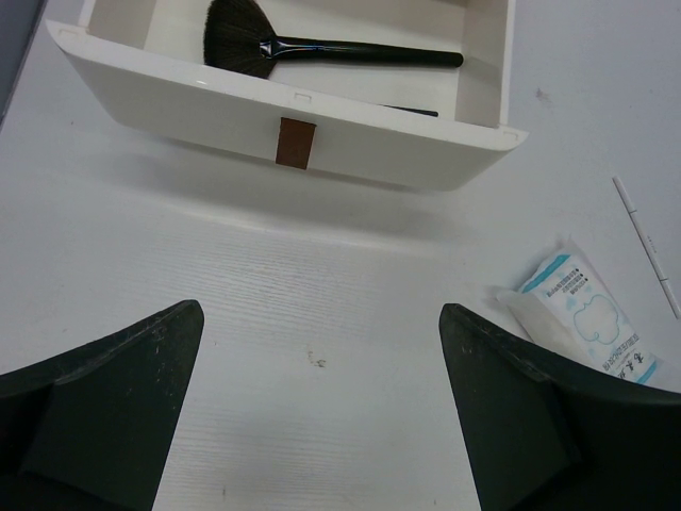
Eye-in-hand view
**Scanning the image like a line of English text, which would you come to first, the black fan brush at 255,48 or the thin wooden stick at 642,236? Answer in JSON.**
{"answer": "the black fan brush"}

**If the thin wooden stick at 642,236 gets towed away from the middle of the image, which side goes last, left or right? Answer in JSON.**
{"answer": "left"}

